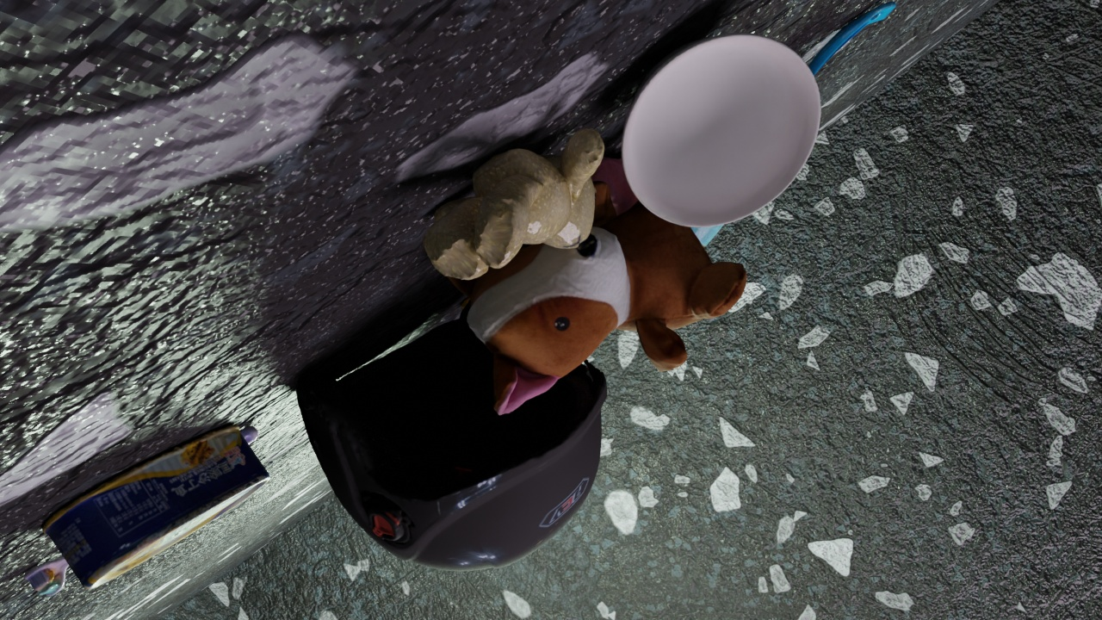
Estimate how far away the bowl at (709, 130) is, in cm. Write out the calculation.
Opposite edges: (624, 130), (819, 130)
True size parallel to the image plane ≈ 11.8 cm
Size in pixels = 819 - 624 = 195 px
Focal length ≈ 790 px
Depth = focal length · true size / size in pixels = 790 · 11.8 / 195 = 47.8 cm
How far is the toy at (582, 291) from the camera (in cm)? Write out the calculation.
Opposite edges: (485, 344), (738, 263)
True size parallel to the image plane ≈ 17.9 cm
Size in pixels = √((738 - 485)² + (344 - 263)²) = 266 px
Depth = focal length · true size / size in pixels = 790 · 17.9 / 266 = 53.2 cm
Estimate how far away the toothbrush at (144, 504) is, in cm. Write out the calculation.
Opposite edges: (26, 576), (253, 451)
True size parallel to the image plane ≈ 19.9 cm
Size in pixels = √((253 - 26)² + (576 - 451)²) = 259 px
Depth = focal length · true size / size in pixels = 790 · 19.9 / 259 = 60.7 cm
